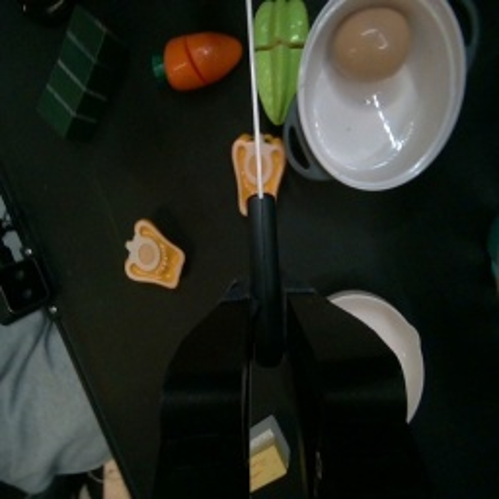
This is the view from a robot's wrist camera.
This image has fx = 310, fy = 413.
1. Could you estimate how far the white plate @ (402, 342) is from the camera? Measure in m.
0.267 m
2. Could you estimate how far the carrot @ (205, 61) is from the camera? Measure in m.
0.271 m
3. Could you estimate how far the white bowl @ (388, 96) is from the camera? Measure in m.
0.271 m
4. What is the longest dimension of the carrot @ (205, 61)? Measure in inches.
2.8 in
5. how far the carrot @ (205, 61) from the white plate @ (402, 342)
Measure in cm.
25.4 cm
